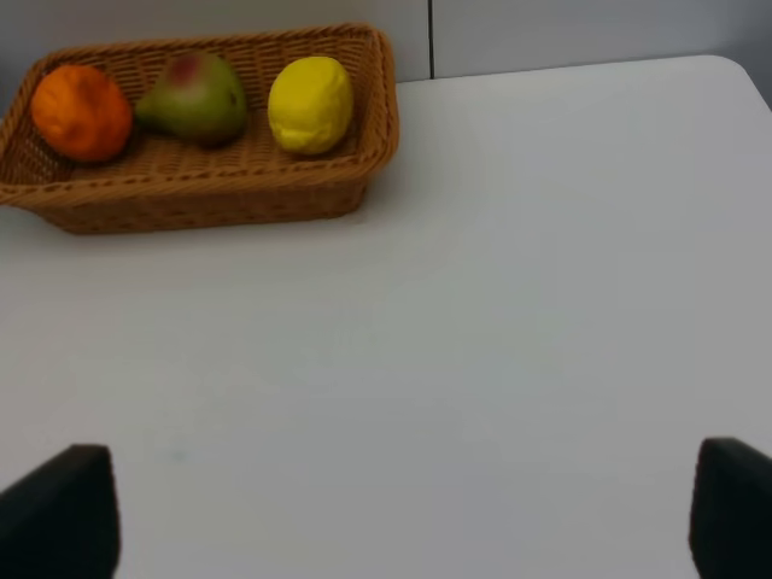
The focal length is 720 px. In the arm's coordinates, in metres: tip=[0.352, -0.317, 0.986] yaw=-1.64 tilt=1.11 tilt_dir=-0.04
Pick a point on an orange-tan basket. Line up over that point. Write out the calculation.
Orange-tan basket: at (193, 193)
Where the gripper would land: below the image
Error right in the image ~ -0.144 m
Error up in the image ~ 0.321 m
Image right, in the arm's axes = (cos(yaw), sin(yaw)) = (cos(-1.64), sin(-1.64)) = (-0.069, -0.998)
Image up, in the arm's axes = (-sin(yaw), cos(yaw)) = (0.998, -0.069)
Move = error right * image right + error up * image up = -0.144 * (-0.069, -0.998) + 0.321 * (0.998, -0.069) = (0.330, 0.122) m
Target = tip + move = (0.352, -0.317) + (0.330, 0.122) = (0.682, -0.195) m
Length of the move = sqrt(0.330**2 + 0.122**2) = 0.352 m
Lined up to begin with (within 0.02 m)? 0.352 >= 0.02, so no
